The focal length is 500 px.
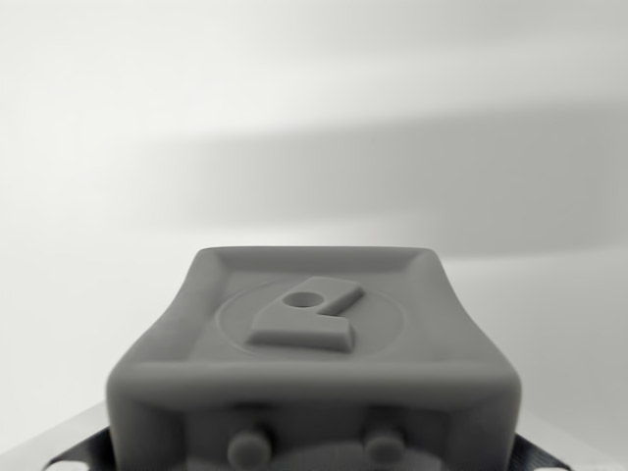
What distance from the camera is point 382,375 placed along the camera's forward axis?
0.233 ft

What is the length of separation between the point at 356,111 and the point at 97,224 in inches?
5.13

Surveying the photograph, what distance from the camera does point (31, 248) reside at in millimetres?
237

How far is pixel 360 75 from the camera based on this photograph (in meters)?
0.212

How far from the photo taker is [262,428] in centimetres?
7.2

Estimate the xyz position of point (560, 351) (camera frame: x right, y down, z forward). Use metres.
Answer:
(0.120, 0.058, 0.251)

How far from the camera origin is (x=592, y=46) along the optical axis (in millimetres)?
208

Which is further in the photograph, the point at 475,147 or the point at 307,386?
the point at 475,147

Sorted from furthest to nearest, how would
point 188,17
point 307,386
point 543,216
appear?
1. point 543,216
2. point 188,17
3. point 307,386

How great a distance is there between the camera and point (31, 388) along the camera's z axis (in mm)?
260

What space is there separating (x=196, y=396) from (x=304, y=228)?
0.166 meters

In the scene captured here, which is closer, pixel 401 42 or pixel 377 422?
pixel 377 422

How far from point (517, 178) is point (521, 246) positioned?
0.108 feet

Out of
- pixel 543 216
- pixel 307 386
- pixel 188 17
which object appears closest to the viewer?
pixel 307 386

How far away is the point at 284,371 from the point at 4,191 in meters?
0.215

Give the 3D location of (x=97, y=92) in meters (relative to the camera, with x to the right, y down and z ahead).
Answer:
(-0.096, -0.062, 0.216)

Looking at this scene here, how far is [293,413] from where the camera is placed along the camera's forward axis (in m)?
0.071

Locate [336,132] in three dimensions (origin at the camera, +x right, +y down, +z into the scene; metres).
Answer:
(0.006, -0.046, 0.220)

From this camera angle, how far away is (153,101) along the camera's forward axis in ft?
0.710

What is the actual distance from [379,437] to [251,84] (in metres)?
0.175

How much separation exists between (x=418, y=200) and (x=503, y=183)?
0.127 feet

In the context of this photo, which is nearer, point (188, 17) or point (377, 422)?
point (377, 422)

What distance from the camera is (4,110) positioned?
218 millimetres
